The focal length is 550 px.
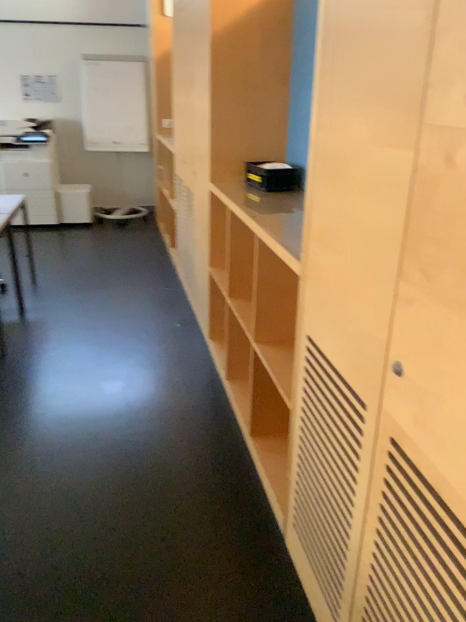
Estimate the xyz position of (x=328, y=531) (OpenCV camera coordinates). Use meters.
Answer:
(0.29, 0.66, 1.65)

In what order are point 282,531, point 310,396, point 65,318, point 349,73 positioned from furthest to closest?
point 65,318, point 282,531, point 310,396, point 349,73

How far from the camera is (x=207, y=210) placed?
11.6 feet

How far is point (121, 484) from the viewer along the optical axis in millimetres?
2338

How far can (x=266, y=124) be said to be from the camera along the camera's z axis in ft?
10.2

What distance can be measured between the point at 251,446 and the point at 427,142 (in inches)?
71.7

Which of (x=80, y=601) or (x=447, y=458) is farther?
(x=80, y=601)

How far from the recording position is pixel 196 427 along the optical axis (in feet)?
8.96

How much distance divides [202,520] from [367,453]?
1.07m

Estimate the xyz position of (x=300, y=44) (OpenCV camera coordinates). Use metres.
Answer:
(0.35, -1.37, 2.80)

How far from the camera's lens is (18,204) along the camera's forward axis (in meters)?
4.08

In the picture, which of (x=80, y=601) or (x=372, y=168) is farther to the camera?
(x=80, y=601)

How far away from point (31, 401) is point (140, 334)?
38.2 inches

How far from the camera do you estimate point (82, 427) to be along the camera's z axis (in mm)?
2713

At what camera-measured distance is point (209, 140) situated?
3059 mm

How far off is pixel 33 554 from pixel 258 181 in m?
1.94

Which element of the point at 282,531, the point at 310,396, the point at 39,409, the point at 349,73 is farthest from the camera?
the point at 39,409

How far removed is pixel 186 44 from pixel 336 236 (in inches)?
114

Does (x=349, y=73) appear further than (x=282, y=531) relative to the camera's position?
No

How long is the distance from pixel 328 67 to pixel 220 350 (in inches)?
87.5

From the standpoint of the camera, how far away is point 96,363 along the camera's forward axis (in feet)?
10.9

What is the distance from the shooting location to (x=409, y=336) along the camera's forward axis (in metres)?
1.10

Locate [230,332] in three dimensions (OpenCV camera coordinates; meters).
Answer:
(-0.01, 0.12, 3.06)
